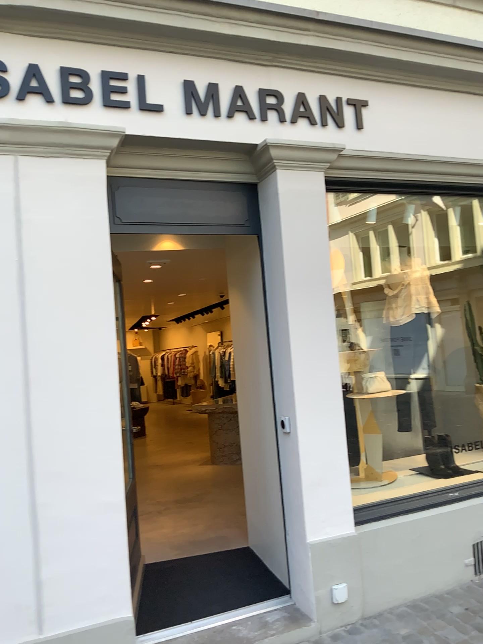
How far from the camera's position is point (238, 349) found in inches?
142

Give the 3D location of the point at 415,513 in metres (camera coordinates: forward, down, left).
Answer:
(3.20, 1.15, -1.03)

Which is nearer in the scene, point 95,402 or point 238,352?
point 95,402

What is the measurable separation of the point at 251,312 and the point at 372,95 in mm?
1533

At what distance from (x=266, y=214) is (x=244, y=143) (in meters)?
0.43

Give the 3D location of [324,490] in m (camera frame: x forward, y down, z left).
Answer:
(2.96, 0.94, -0.45)

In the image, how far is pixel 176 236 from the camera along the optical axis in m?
3.17

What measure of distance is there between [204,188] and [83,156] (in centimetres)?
74

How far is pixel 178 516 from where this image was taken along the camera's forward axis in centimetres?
476

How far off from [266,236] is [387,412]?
5.60 feet

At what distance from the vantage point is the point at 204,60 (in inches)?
114

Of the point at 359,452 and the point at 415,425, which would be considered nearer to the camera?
the point at 359,452

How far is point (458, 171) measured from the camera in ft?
11.6

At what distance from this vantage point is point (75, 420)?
8.20ft

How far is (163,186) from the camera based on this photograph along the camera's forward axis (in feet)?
9.83

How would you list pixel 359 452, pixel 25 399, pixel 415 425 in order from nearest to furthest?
pixel 25 399 < pixel 359 452 < pixel 415 425

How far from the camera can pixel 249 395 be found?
3.56m

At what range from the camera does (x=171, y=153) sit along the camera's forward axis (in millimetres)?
2943

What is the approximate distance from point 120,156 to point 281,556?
245 cm

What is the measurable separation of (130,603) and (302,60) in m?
3.01

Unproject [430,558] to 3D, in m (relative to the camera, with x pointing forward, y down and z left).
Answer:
(3.18, 1.42, -1.12)

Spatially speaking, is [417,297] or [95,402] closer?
[95,402]

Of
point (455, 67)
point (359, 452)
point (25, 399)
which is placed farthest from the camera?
point (359, 452)
